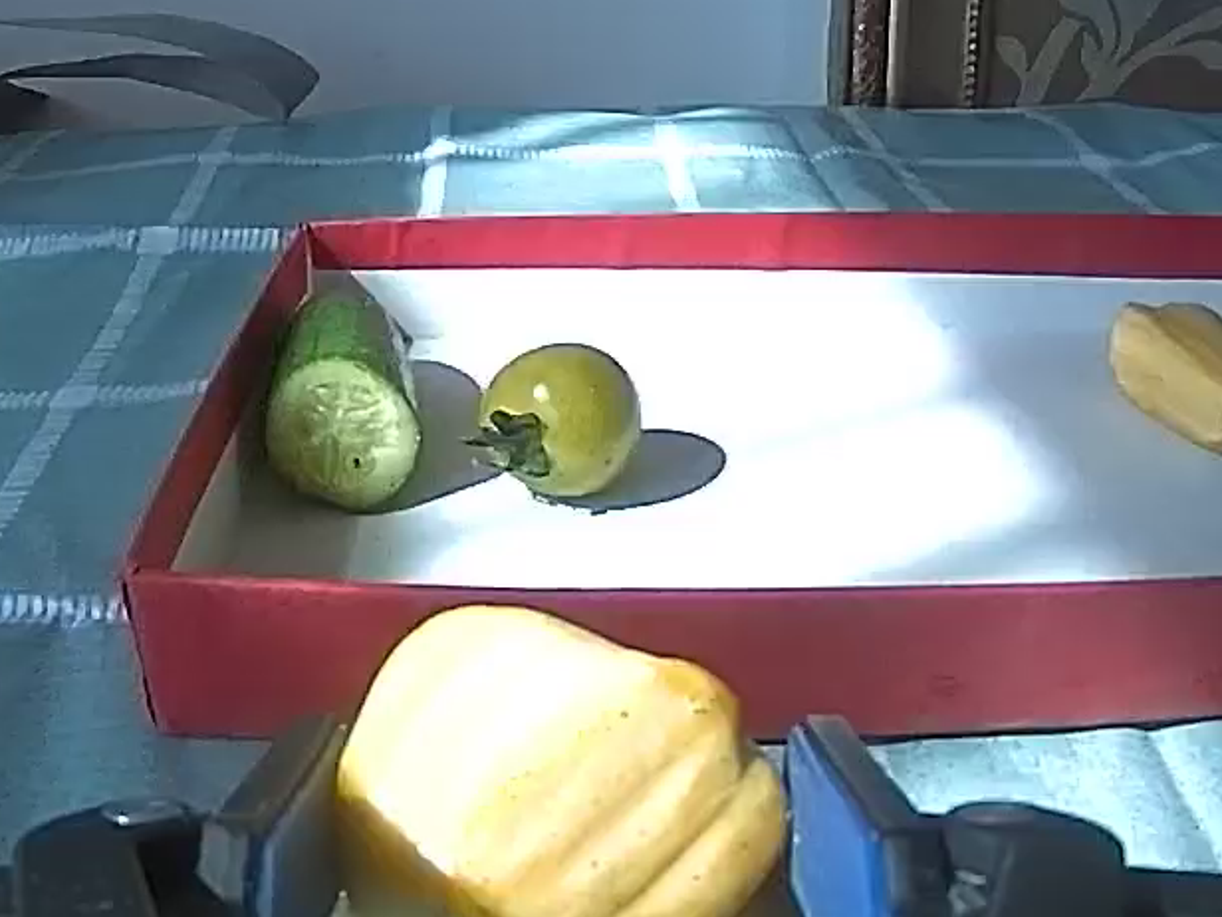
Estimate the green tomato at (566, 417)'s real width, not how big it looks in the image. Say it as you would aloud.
Three centimetres.
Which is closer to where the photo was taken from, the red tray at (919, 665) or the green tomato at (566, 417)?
The red tray.
